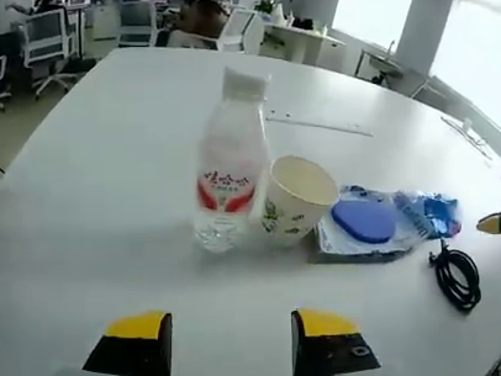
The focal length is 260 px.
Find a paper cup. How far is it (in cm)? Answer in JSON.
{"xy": [302, 202], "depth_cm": 22.0}
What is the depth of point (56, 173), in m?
0.300
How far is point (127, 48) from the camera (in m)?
0.815
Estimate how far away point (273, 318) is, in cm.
21.6
